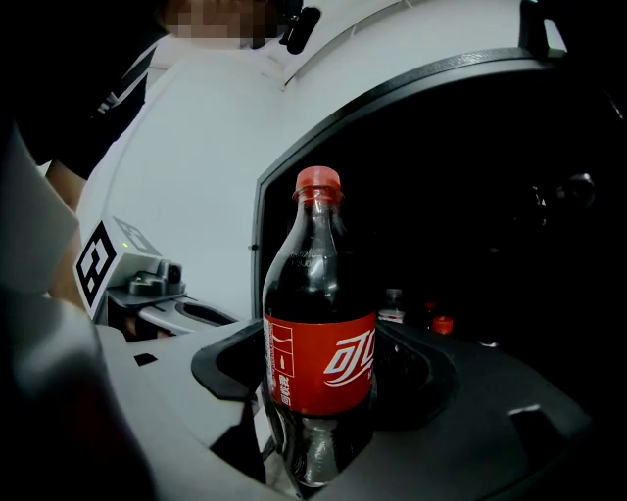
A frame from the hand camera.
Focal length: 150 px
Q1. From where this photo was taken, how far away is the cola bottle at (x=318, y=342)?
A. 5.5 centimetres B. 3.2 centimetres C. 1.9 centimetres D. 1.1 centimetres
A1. A

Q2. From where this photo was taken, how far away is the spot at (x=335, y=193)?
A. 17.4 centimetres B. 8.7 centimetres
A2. B

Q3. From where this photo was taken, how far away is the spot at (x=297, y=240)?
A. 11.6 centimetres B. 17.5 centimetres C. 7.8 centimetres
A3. C

